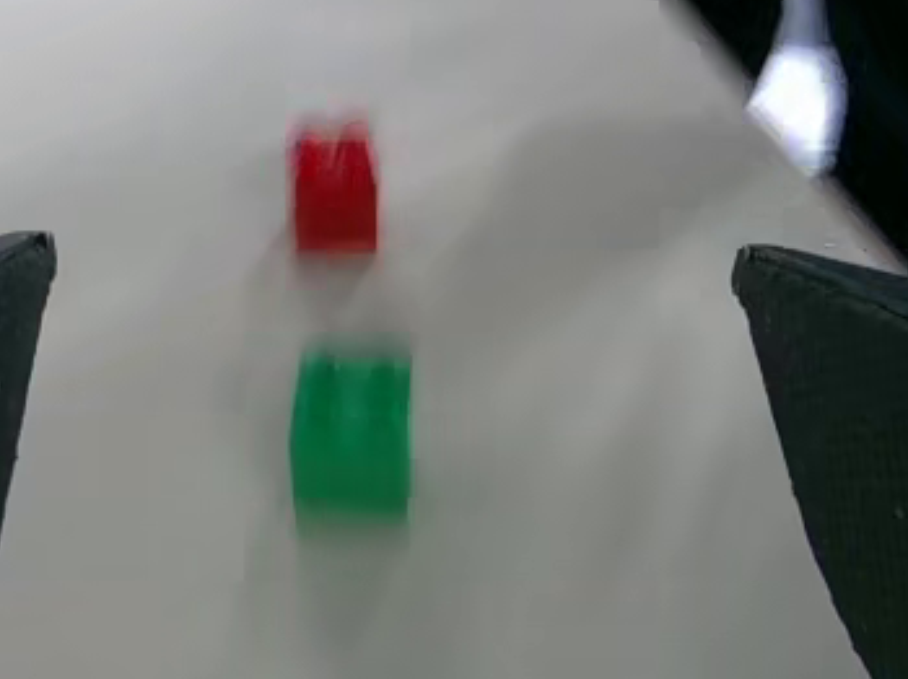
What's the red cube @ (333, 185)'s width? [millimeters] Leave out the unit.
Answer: 29
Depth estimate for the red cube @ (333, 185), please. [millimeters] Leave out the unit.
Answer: 348
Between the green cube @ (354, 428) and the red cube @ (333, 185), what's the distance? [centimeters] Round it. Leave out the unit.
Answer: 11
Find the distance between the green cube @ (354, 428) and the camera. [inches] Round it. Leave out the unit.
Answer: 10
